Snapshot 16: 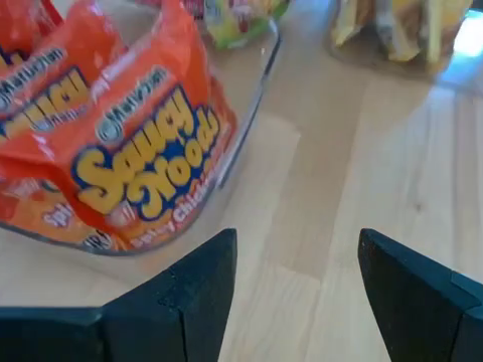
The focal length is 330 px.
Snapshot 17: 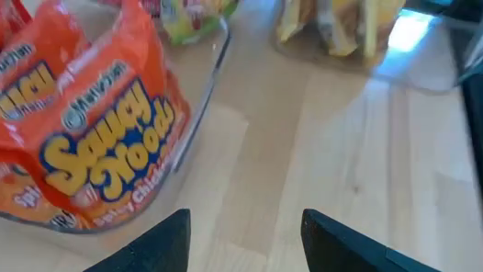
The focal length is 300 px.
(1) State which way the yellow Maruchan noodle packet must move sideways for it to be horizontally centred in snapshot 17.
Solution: left
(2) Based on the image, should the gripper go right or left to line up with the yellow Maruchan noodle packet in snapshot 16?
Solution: right
